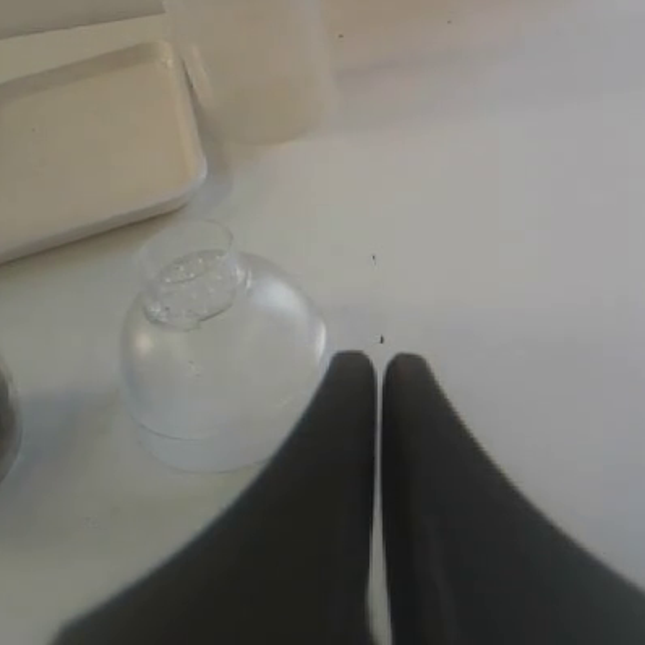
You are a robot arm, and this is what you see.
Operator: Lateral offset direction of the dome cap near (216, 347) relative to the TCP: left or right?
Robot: Left!
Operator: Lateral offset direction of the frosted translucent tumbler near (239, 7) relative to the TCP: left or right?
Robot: Left!
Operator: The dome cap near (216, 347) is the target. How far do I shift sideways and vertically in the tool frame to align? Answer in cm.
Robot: It's 5.7 cm to the left and 7.6 cm down.
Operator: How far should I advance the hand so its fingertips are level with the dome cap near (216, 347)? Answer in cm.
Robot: The dome cap near (216, 347): 16.5 cm.
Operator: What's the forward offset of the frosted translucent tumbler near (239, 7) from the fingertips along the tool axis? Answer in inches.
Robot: 14.5 in from the fingertips.
